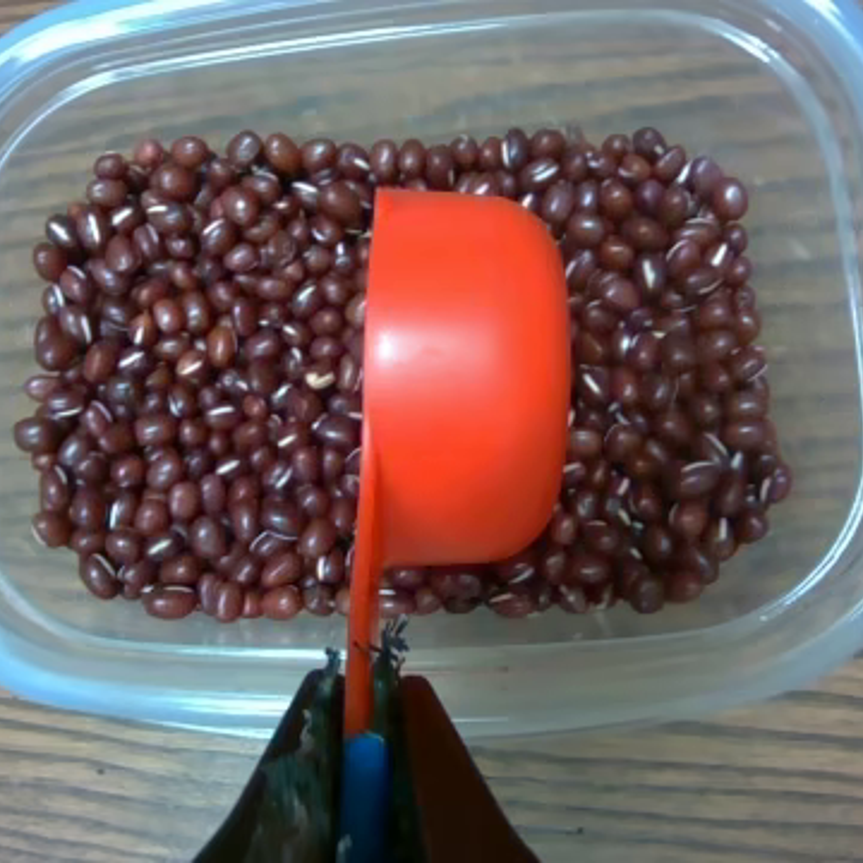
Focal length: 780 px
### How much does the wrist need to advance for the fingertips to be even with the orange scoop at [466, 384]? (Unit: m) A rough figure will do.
Approximately 0.02 meters

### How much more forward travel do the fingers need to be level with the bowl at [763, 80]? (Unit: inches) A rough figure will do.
Approximately 5 inches

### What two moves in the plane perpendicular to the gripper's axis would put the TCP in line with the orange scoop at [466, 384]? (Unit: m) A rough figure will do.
0.01 meters to the right, 0.04 meters up

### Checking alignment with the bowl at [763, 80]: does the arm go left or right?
Right

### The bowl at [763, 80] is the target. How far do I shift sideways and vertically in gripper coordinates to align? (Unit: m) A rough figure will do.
0.09 meters to the right, 0.07 meters up

